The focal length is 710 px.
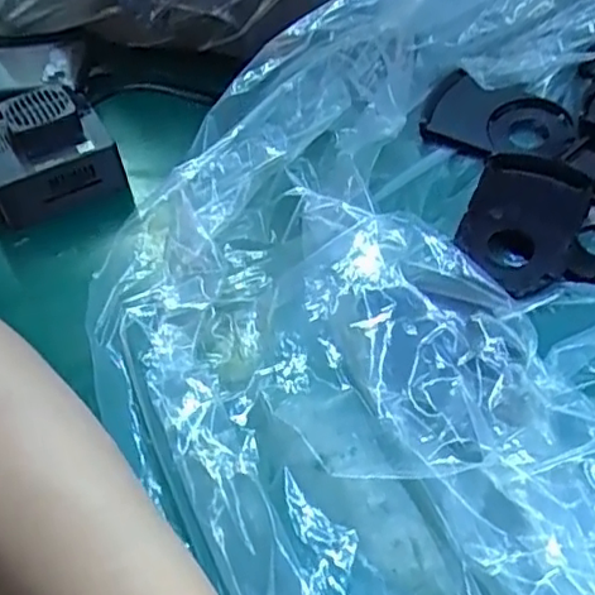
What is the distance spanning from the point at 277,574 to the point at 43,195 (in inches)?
10.99

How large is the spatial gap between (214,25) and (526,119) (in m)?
0.229

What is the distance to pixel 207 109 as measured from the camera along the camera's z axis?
0.410 meters

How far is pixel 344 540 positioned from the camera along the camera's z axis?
267mm

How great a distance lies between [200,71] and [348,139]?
0.189 m

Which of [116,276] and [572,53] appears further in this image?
[572,53]

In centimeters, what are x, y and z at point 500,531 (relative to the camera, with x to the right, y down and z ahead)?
(7.4, 8.5, 25.8)

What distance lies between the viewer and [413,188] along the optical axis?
422mm

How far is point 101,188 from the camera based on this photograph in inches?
17.67

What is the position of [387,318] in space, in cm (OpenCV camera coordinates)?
(4.1, 1.0, 32.5)

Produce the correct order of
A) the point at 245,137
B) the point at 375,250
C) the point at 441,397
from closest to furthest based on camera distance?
the point at 441,397 < the point at 375,250 < the point at 245,137

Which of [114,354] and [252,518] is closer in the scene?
[252,518]

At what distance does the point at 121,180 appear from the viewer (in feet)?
1.491

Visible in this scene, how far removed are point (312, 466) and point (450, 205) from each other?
18.2 centimetres

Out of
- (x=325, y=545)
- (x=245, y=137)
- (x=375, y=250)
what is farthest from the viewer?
(x=245, y=137)

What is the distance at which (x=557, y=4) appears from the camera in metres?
0.458

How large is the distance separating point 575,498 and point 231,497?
0.439 feet

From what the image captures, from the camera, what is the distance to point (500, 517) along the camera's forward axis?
26.1 cm

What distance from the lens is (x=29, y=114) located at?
43.0cm

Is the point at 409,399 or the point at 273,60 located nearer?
the point at 409,399

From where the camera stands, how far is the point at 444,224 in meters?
0.402

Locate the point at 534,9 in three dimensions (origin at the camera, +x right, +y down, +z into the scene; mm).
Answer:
(152, -184, 460)

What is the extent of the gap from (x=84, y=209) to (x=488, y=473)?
293mm
